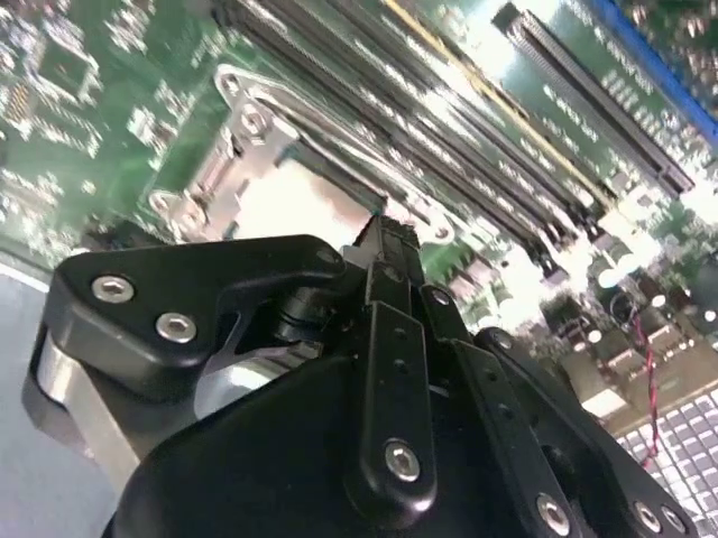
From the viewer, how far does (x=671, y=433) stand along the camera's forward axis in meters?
0.180

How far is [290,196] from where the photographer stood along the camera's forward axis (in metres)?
0.163

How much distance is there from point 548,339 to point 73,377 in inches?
7.81

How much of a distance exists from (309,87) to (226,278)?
83mm

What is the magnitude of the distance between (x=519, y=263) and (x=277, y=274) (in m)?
0.124

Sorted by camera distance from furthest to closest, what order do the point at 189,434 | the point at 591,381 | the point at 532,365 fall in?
the point at 591,381
the point at 532,365
the point at 189,434

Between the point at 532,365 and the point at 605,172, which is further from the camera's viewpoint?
the point at 605,172

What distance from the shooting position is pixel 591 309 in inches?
7.86

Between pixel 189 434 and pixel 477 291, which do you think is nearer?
pixel 189 434

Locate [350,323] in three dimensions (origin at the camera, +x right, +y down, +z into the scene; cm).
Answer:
(-0.2, 1.4, 10.9)

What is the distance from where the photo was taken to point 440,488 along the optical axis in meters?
0.071

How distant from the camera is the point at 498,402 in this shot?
0.087 metres

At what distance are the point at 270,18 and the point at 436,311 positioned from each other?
0.329 ft

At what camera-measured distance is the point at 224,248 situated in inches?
3.86

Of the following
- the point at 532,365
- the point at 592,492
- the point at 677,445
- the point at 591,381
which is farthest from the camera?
the point at 591,381

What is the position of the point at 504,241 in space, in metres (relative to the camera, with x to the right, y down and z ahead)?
(0.060, -0.010, 0.181)

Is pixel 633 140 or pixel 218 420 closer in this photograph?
pixel 218 420

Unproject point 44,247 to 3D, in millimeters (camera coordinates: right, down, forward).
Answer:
(-133, -8, 186)

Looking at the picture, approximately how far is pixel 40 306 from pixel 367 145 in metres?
0.152

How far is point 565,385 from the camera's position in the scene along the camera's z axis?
0.686 feet

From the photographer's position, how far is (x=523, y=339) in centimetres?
21.3

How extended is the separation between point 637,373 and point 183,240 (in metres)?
0.209

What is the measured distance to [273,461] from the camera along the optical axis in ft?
0.209
